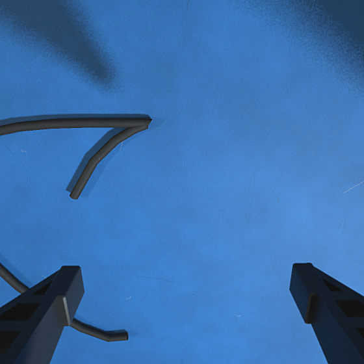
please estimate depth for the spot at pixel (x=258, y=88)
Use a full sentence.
The spot at pixel (x=258, y=88) has a depth from the camera of 6.9 inches.
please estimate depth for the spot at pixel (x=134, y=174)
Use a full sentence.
The spot at pixel (x=134, y=174) has a depth from the camera of 7.5 inches.
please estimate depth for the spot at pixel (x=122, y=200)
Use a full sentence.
The spot at pixel (x=122, y=200) has a depth from the camera of 7.8 inches.
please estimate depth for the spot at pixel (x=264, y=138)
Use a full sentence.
The spot at pixel (x=264, y=138) has a depth from the camera of 7.3 inches.
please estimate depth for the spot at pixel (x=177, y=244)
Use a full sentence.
The spot at pixel (x=177, y=244) has a depth from the camera of 8.3 inches.
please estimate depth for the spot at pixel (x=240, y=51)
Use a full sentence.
The spot at pixel (x=240, y=51) has a depth from the camera of 6.6 inches.
